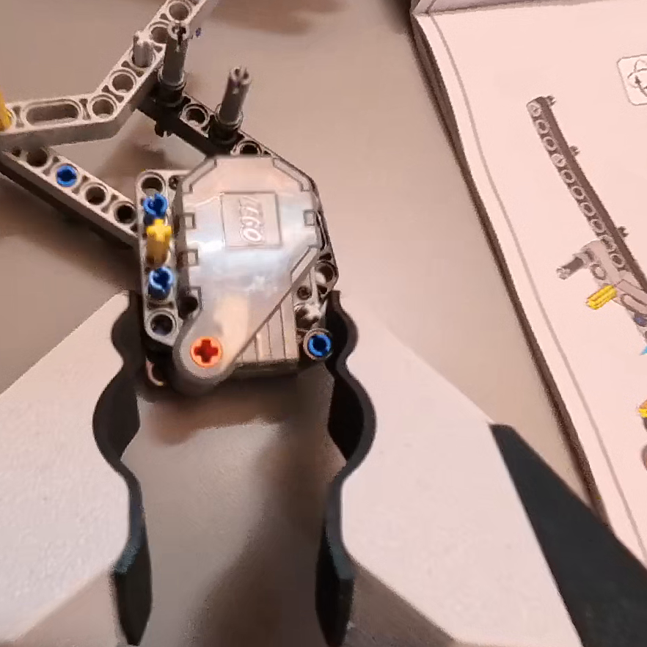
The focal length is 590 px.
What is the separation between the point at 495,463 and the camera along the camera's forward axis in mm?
88

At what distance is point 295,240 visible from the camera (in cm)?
12.9

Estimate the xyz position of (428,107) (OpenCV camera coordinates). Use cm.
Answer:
(3.0, -6.6, 19.2)

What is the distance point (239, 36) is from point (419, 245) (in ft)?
0.281

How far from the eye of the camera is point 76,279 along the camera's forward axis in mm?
148

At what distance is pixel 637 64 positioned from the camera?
209mm

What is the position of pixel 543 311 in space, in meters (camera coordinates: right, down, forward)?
(0.058, -0.003, 0.175)

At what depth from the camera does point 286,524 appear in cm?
14.1

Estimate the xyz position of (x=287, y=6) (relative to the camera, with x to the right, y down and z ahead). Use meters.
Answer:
(-0.014, -0.100, 0.192)

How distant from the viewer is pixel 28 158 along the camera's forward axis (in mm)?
131

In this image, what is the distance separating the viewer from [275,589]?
0.445 ft

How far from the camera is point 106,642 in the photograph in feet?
0.228

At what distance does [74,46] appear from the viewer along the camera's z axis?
0.560 ft
